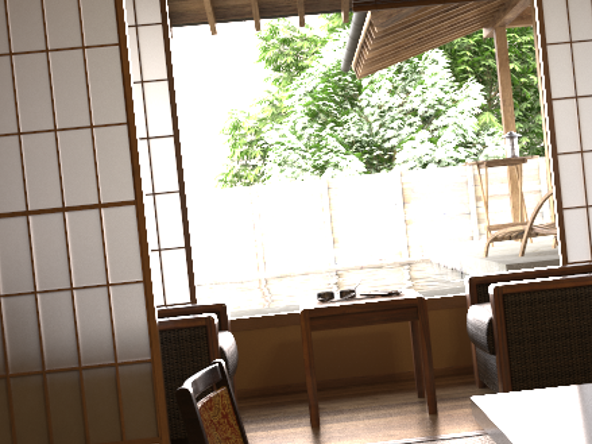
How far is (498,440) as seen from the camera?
2731 mm

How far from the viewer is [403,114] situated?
1705cm

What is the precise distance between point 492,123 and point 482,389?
14097 mm

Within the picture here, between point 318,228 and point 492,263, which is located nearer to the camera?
point 492,263

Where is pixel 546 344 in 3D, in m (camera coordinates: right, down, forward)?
(1.02, 0.50, 4.82)

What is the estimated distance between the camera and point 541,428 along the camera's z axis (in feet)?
8.64

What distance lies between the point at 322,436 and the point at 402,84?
1353 cm

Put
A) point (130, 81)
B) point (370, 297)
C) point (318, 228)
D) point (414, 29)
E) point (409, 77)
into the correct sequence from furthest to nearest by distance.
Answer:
1. point (409, 77)
2. point (318, 228)
3. point (414, 29)
4. point (370, 297)
5. point (130, 81)

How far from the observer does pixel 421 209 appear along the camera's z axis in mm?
12243

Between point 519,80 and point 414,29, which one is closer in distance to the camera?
point 414,29

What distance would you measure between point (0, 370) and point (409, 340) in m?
2.74

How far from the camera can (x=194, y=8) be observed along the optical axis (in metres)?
7.73

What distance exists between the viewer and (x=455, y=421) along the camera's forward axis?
4785 mm

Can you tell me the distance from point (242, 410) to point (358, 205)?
670 cm

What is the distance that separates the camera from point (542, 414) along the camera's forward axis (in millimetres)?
2794

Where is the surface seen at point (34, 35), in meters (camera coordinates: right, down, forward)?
(-1.74, -1.24, 8.16)

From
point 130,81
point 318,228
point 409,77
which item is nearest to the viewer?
point 130,81

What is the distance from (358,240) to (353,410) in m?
6.96

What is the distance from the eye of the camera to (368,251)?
1225cm

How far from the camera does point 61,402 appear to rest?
739 cm

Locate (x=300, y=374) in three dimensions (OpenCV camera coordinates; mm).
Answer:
(23, 784, 6153)

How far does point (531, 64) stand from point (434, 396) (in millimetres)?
14280

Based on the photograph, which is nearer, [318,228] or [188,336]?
[188,336]
